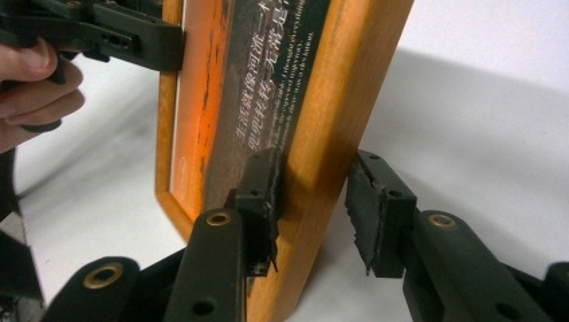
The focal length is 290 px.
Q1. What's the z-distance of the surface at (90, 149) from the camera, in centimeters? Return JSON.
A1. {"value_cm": 29.7}

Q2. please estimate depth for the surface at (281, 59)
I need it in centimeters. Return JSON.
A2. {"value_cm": 8.9}

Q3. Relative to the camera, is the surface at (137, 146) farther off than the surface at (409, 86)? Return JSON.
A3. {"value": true}

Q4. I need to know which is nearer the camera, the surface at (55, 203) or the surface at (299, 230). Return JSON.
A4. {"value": "surface at (299, 230)"}

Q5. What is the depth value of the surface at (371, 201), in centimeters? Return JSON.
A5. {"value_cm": 7.7}

